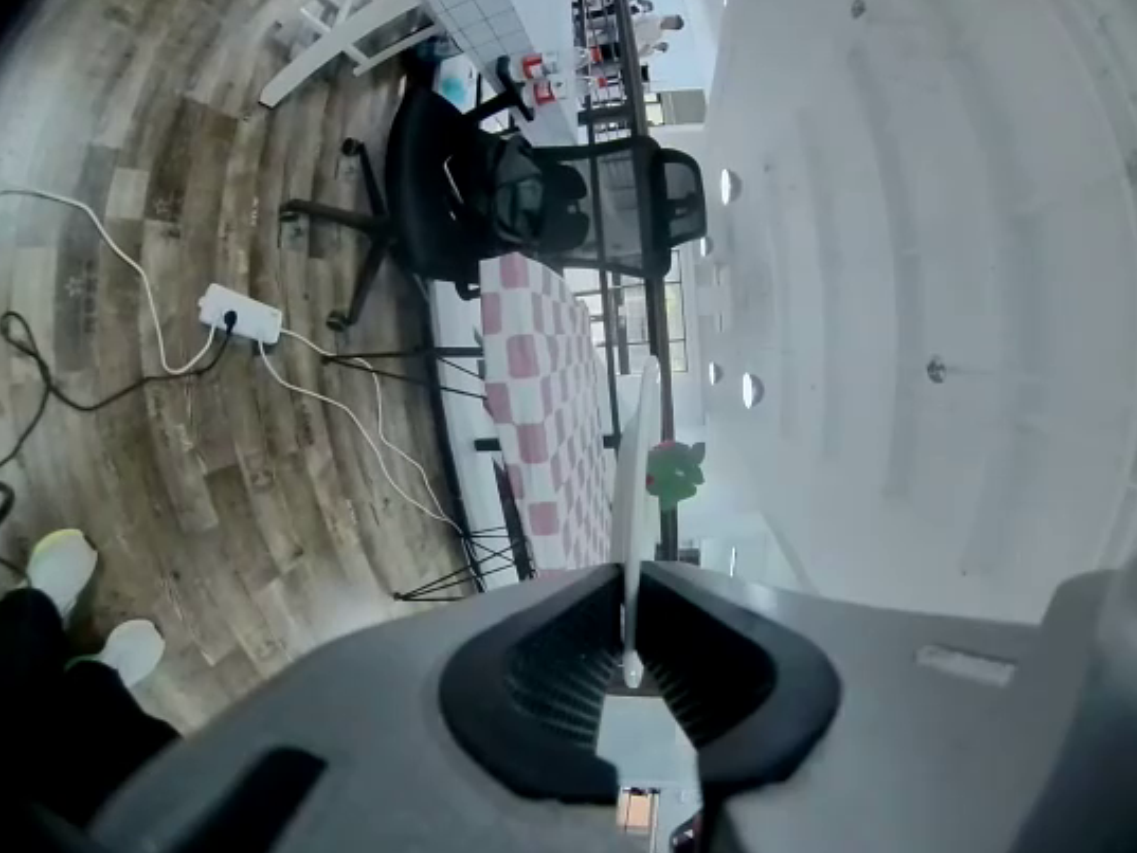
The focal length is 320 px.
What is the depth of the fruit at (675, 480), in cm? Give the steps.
Actual span ≈ 3.6 cm
Endpoints: (675, 441), (675, 504)
Apparent span = 504 − 441 = 63 px
Distance from the camera = focal length × actual span ÷ apparent span = 320 × 3.6 ÷ 63 = 18.3 cm
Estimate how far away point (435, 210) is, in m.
0.688
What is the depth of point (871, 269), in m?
3.163
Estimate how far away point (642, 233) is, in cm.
107.8
